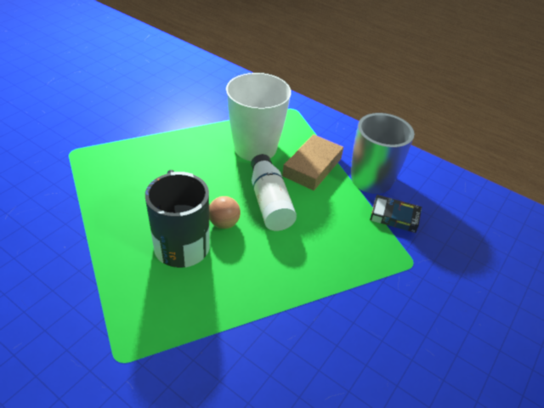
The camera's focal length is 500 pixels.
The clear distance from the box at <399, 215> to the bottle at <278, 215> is 10.7 cm.
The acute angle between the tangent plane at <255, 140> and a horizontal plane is 82°.
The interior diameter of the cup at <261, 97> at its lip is 9.0 cm.
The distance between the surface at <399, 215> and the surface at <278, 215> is 17.0 cm.
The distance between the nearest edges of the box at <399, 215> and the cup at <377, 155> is 1.5 cm.
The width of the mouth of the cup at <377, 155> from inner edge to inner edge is 6.9 cm.
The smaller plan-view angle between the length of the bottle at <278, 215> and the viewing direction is 18°.
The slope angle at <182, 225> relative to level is 89°.
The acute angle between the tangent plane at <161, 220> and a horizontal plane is 89°.
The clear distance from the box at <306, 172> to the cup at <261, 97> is 3.2 cm.
